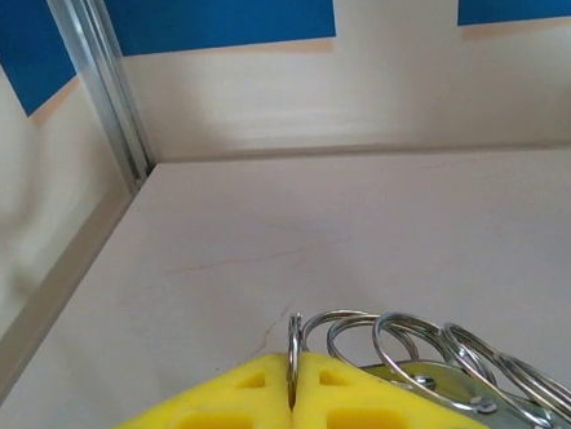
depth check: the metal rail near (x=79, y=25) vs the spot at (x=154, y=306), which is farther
It would be the metal rail near (x=79, y=25).
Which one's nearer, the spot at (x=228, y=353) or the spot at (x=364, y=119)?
The spot at (x=228, y=353) is in front.
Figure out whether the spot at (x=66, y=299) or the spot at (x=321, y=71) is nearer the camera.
Should be the spot at (x=66, y=299).
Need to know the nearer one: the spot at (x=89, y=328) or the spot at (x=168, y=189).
The closer one is the spot at (x=89, y=328).
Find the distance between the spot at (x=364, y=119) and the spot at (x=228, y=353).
The distance is about 321 mm.
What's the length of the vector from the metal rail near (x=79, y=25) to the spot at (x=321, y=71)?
About 267 mm.
